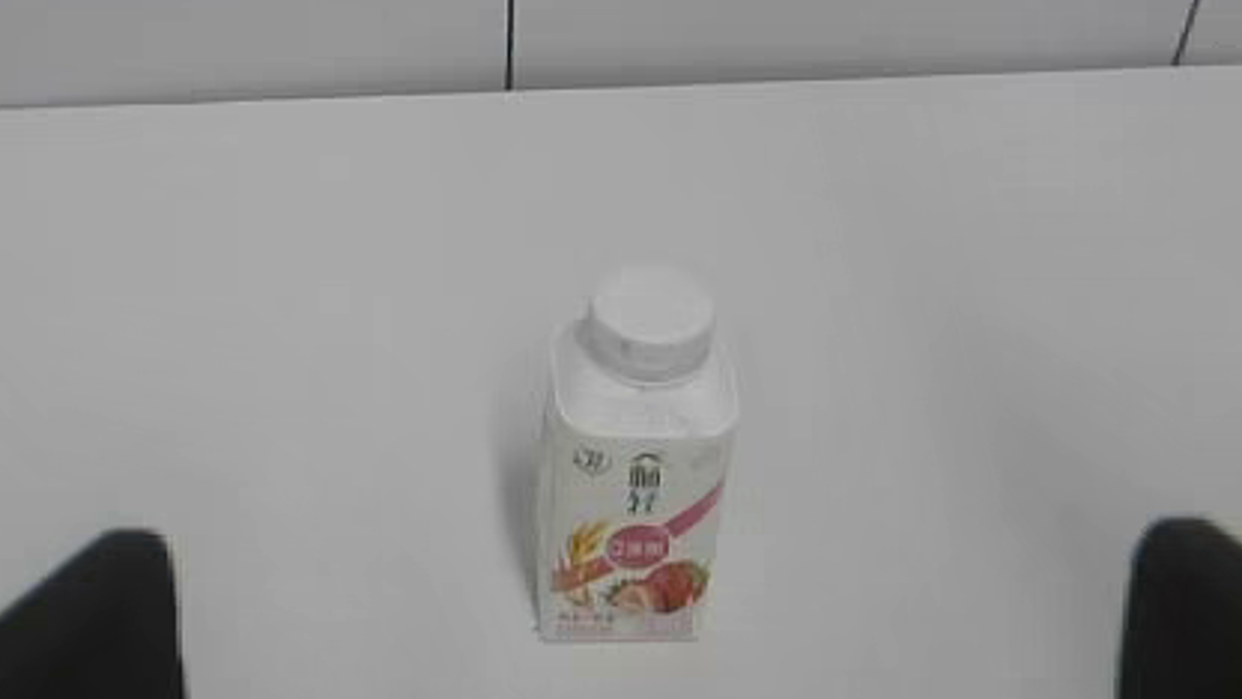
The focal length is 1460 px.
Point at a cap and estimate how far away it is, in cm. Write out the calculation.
Position in the image: (652, 315)
Opposite edges: (592, 298), (709, 345)
Size in pixels = √((709 - 592)² + (345 - 298)²) = 126 px
True size ≈ 3.8 cm
Depth = focal length × true size / size in pixels = 1460 × 3.8 / 126 = 44.0 cm
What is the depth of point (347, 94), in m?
0.761
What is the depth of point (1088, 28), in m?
0.823
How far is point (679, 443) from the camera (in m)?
0.440
